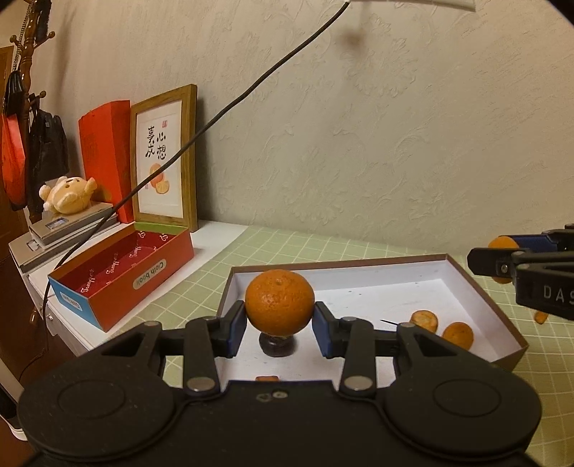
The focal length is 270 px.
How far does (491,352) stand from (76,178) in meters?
1.053

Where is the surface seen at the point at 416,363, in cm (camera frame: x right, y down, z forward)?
(3.9, 3.5, 6.6)

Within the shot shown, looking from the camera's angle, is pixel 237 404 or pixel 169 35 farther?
pixel 169 35

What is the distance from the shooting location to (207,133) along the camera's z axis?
586mm

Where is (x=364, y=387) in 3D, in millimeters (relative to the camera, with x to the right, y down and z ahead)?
(21, 36, 58)

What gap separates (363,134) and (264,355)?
0.407 m

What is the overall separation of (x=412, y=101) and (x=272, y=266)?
377 millimetres

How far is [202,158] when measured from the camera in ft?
2.043

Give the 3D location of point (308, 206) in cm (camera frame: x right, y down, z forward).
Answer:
(5.5, -7.9, 56.1)

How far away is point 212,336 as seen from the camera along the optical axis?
0.106 m

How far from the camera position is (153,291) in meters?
0.397

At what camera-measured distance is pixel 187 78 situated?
0.542 m

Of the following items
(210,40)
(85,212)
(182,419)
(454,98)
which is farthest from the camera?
(85,212)

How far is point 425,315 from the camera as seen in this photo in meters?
0.273

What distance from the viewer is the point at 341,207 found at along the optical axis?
0.533 m

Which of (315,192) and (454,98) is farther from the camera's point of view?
(315,192)

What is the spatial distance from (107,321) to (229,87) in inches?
20.39

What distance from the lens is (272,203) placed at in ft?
1.950

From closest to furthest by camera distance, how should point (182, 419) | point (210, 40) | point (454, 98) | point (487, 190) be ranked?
point (182, 419)
point (454, 98)
point (487, 190)
point (210, 40)

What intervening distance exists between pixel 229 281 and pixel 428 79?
0.473 metres

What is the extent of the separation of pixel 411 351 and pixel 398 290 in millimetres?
320

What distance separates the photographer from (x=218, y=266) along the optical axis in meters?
0.453

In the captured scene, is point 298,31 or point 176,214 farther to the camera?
point 176,214
